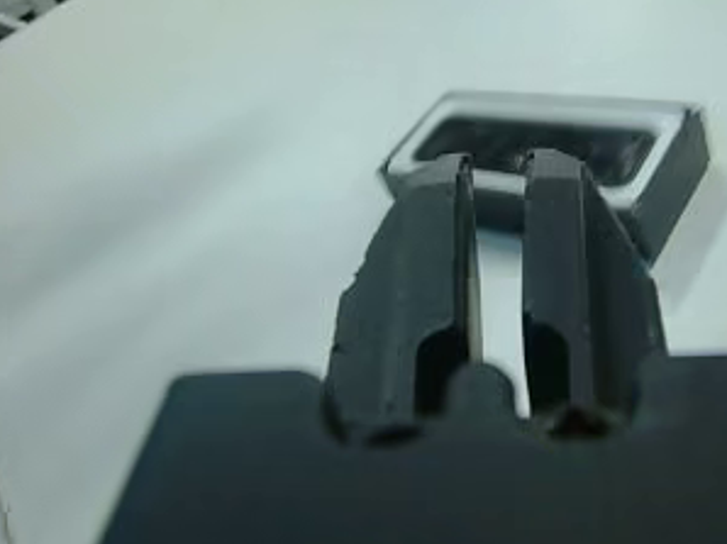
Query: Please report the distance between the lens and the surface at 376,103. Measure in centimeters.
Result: 34.3cm
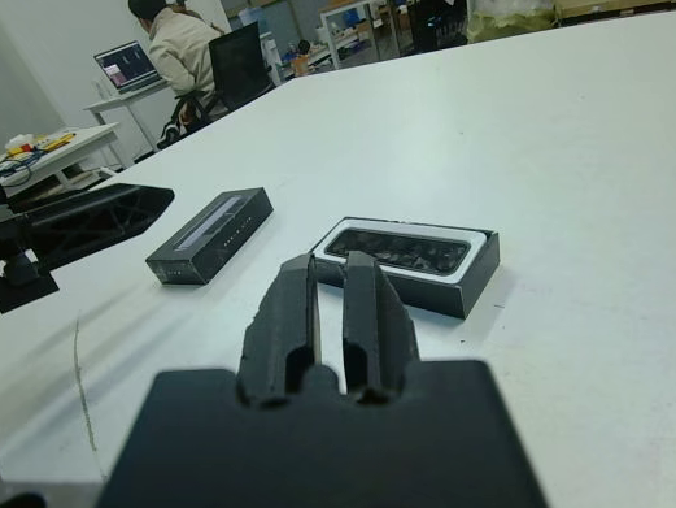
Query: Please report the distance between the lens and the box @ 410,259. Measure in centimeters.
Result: 21.0cm
